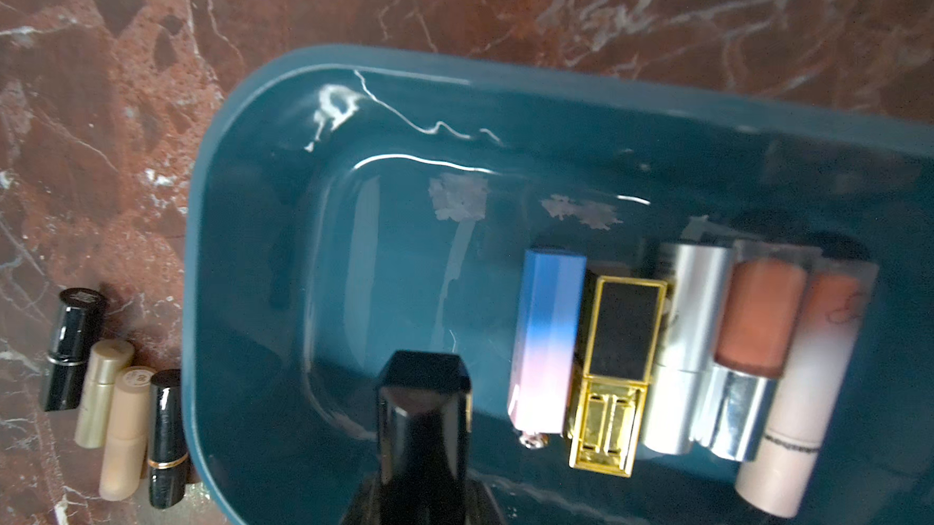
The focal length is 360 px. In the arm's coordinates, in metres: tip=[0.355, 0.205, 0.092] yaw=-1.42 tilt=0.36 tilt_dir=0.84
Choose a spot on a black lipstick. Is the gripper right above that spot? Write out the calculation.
Black lipstick: pixel (420, 428)
Spot straight below the gripper: (421, 493)
Gap right in the image ≈ 0.004 m
Gap up in the image ≈ 0.030 m
Image right, in the arm's axes = (cos(yaw), sin(yaw)) = (cos(-1.42), sin(-1.42)) = (0.150, -0.989)
Image up, in the arm's axes = (-sin(yaw), cos(yaw)) = (0.989, 0.150)
Move = gap right × image right + gap up × image up = 0.004 × (0.150, -0.989) + 0.030 × (0.989, 0.150) = (0.030, 0.001) m
New position = tip + move = (0.355, 0.205) + (0.030, 0.001) = (0.385, 0.206) m
Length of the move = √(0.030² + 0.001²) = 0.030 m
Lined up (within 0.02 m)? 0.030 ≥ 0.02, so no
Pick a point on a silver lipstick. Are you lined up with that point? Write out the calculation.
Silver lipstick: pixel (683, 345)
Spot straight below the gripper: (421, 493)
Gap right in the image ≈ 0.083 m
Gap up in the image ≈ 0.026 m
Image right, in the arm's axes = (cos(yaw), sin(yaw)) = (cos(-1.42), sin(-1.42)) = (0.150, -0.989)
Image up, in the arm's axes = (-sin(yaw), cos(yaw)) = (0.989, 0.150)
Move = gap right × image right + gap up × image up = 0.083 × (0.150, -0.989) + 0.026 × (0.989, 0.150) = (0.038, -0.078) m
New position = tip + move = (0.355, 0.205) + (0.038, -0.078) = (0.393, 0.127) m
Length of the move = √(0.038² + (-0.078)²) = 0.087 m
Lined up (within 0.02 m)? 0.087 ≥ 0.02, so no
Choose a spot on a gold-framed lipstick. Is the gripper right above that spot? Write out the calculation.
Gold-framed lipstick: pixel (614, 367)
Spot straight below the gripper: (421, 493)
Gap right in the image ≈ 0.060 m
Gap up in the image ≈ 0.016 m
Image right, in the arm's axes = (cos(yaw), sin(yaw)) = (cos(-1.42), sin(-1.42)) = (0.150, -0.989)
Image up, in the arm's axes = (-sin(yaw), cos(yaw)) = (0.989, 0.150)
Move = gap right × image right + gap up × image up = 0.060 × (0.150, -0.989) + 0.016 × (0.989, 0.150) = (0.025, -0.057) m
New position = tip + move = (0.355, 0.205) + (0.025, -0.057) = (0.380, 0.148) m
Length of the move = √(0.025² + (-0.057)²) = 0.062 m
Lined up (within 0.02 m)? 0.062 ≥ 0.02, so no
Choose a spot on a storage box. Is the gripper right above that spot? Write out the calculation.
Storage box: pixel (232, 203)
Spot straight below the gripper: (421, 493)
Gap right in the image ≈ -0.074 m
Gap up in the image ≈ 0.072 m
Image right, in the arm's axes = (cos(yaw), sin(yaw)) = (cos(-1.42), sin(-1.42)) = (0.150, -0.989)
Image up, in the arm's axes = (-sin(yaw), cos(yaw)) = (0.989, 0.150)
Move = gap right × image right + gap up × image up = -0.074 × (0.150, -0.989) + 0.072 × (0.989, 0.150) = (0.060, 0.084) m
New position = tip + move = (0.355, 0.205) + (0.060, 0.084) = (0.415, 0.289) m
Length of the move = √(0.060² + 0.084²) = 0.103 m
Lined up (within 0.02 m)? 0.103 ≥ 0.02, so no
